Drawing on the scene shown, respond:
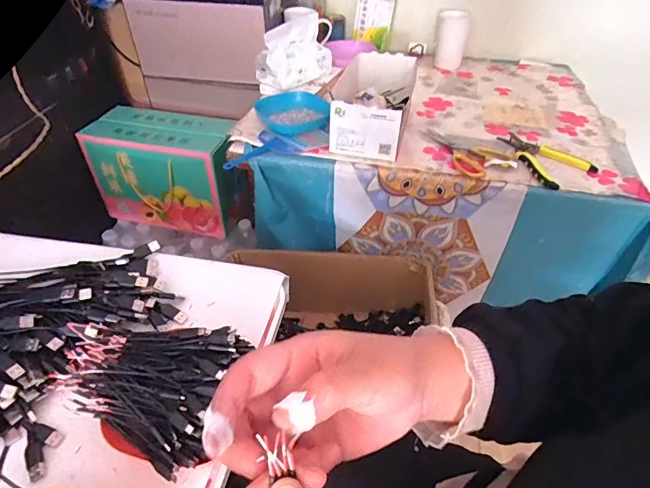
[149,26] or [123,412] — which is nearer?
[123,412]

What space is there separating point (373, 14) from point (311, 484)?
1.084 meters

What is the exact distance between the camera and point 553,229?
73.3 centimetres

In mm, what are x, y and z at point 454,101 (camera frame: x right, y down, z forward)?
(278, -305, 906)

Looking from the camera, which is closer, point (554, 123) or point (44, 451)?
point (44, 451)

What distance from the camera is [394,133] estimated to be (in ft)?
2.306

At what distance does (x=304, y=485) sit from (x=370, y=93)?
27.87 inches

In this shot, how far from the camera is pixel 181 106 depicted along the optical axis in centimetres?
102.9

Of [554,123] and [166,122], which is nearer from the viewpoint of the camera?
[554,123]

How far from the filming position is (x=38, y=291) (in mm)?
485

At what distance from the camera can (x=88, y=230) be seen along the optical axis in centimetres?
104.6

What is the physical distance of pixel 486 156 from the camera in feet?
2.394

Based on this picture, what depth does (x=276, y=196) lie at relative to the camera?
0.821m

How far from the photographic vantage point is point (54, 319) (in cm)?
46.4

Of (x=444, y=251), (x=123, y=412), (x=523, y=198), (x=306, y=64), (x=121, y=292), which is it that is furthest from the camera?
(x=306, y=64)

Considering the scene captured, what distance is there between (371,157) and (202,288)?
0.376 meters

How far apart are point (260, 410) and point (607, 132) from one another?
89.0 centimetres

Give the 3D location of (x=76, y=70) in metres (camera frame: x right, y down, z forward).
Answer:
(-0.543, -0.379, 0.923)

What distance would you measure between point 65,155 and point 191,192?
30.5 cm

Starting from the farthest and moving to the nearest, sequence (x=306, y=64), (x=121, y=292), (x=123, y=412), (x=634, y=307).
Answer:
(x=306, y=64), (x=121, y=292), (x=123, y=412), (x=634, y=307)

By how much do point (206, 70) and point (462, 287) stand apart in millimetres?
733

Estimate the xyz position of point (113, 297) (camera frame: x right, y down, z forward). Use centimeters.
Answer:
(-24.7, 6.2, 49.2)

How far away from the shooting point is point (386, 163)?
0.740 m
